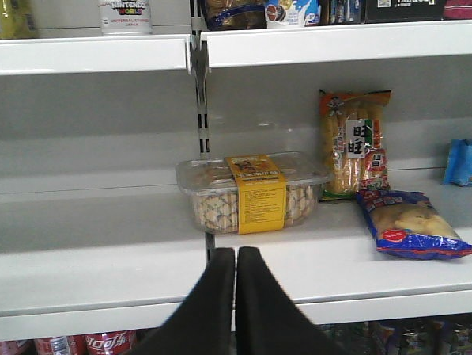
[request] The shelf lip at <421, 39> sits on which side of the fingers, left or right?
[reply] Right.
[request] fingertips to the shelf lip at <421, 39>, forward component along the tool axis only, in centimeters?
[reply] About 27.7 cm, forward only.
